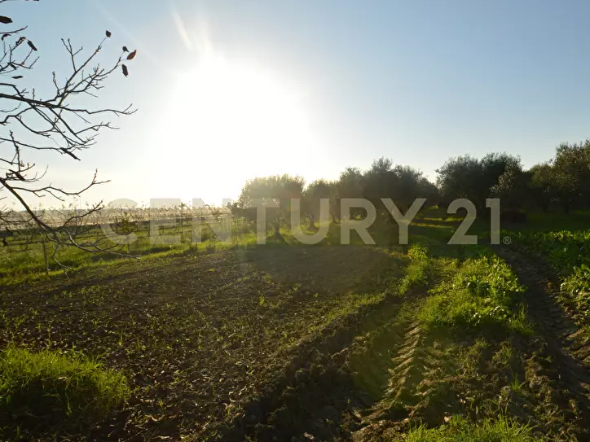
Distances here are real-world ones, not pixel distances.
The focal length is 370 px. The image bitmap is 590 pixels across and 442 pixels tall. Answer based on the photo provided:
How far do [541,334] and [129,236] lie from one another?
24928 millimetres

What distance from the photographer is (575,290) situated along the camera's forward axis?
9.25 metres

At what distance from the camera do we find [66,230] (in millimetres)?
3441

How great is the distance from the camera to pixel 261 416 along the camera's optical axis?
455cm

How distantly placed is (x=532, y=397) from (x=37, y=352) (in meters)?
7.69

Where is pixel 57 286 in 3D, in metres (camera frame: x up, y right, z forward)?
(-2.38, -8.51, 13.37)

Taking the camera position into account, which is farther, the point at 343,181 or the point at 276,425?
the point at 343,181

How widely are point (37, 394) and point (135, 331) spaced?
327 cm

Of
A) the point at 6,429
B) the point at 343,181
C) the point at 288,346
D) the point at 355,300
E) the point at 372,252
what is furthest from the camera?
the point at 343,181

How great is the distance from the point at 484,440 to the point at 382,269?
11.9 metres

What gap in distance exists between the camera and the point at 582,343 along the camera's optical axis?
6.58 metres

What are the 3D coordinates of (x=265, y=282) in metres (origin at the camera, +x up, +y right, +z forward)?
(-2.30, -1.08, 13.53)

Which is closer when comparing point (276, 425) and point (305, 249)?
point (276, 425)

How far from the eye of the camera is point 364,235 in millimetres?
28755

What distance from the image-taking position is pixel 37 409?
4.55 m

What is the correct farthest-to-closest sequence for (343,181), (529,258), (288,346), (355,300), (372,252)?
(343,181), (372,252), (529,258), (355,300), (288,346)

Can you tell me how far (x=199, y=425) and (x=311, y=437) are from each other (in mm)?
1374

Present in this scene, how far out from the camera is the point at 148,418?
4632 millimetres

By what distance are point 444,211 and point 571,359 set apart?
1781 inches

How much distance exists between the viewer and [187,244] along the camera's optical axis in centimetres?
2733

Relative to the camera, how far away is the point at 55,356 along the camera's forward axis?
5496 mm

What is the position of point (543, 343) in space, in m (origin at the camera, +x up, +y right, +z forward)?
(-2.13, 4.30, 6.18)

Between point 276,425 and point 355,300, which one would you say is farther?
point 355,300
